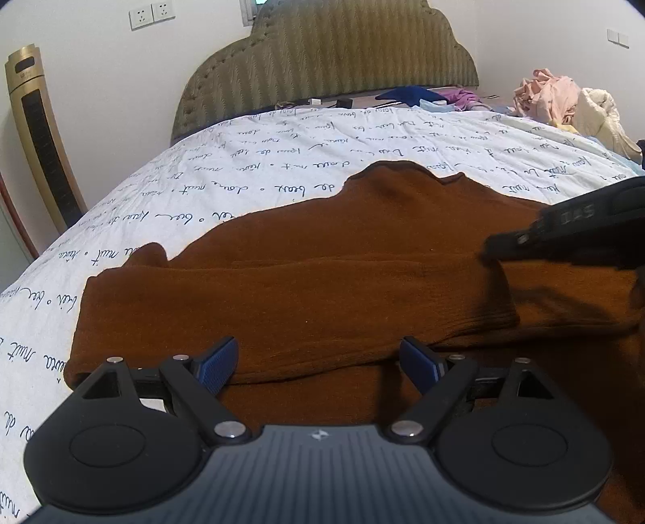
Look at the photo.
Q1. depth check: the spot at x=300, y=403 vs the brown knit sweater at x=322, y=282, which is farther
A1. the brown knit sweater at x=322, y=282

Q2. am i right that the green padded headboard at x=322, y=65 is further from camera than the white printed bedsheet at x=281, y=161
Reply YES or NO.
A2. YES

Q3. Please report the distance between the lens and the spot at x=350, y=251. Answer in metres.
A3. 0.243 metres

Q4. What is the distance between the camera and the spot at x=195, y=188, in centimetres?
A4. 35.8 centimetres

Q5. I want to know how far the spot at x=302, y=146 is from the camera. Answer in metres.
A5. 0.465 metres

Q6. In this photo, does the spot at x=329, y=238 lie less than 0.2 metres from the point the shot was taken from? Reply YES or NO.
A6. NO

